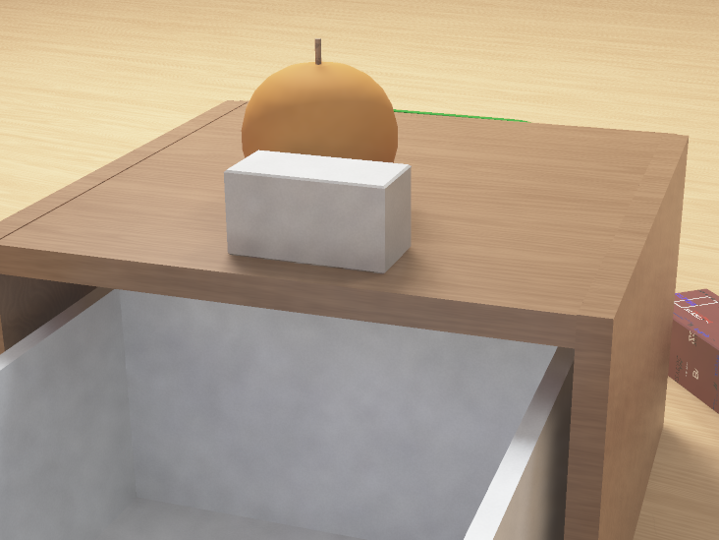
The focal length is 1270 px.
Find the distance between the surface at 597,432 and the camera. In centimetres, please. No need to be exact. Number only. 43
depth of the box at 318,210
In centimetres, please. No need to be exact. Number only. 46
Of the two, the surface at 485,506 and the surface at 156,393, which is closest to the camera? surface at 485,506
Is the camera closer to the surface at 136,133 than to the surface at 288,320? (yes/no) no
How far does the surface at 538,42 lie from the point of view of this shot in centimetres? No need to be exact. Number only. 168
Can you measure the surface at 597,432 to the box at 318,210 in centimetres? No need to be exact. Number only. 12
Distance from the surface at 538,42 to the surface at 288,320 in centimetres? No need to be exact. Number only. 122
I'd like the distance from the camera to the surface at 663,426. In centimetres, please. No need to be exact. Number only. 68
